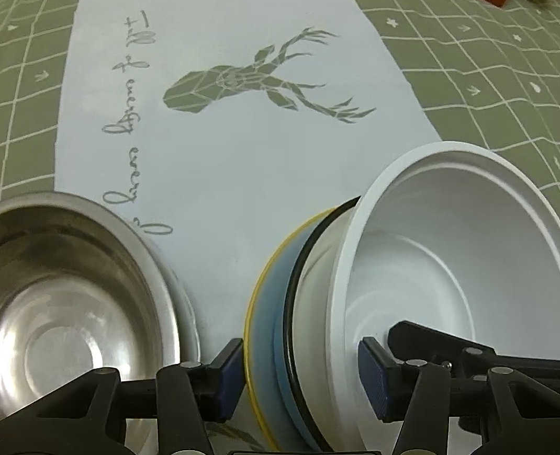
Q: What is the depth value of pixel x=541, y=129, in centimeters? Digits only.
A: 31.6
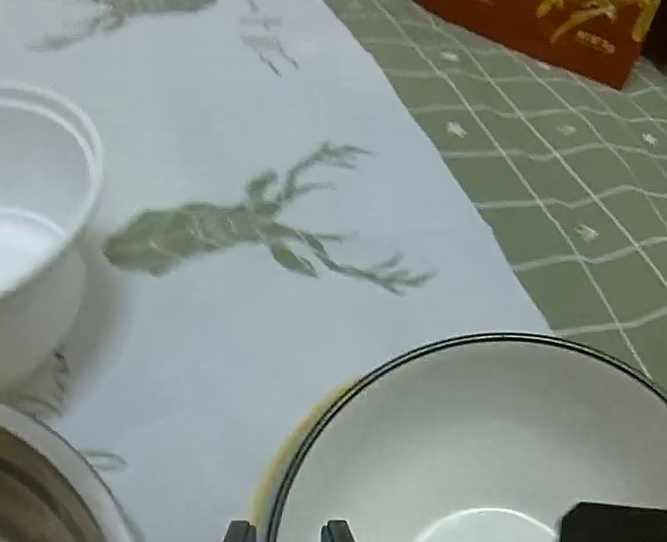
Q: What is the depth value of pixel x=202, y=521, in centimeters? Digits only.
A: 22.9
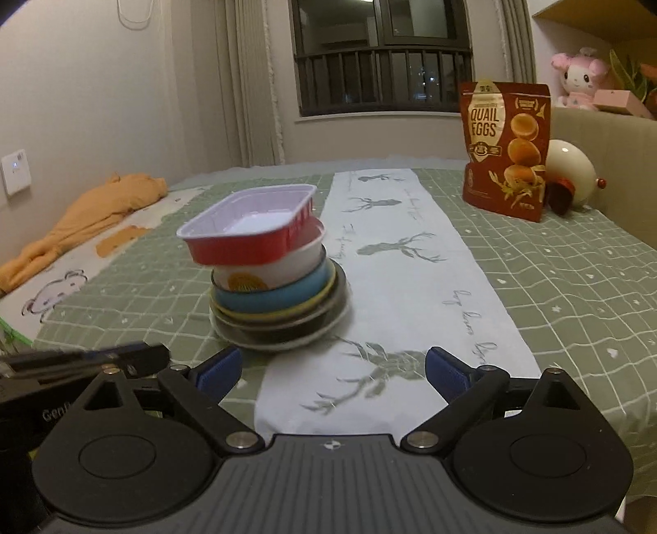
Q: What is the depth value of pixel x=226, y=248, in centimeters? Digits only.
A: 26.6
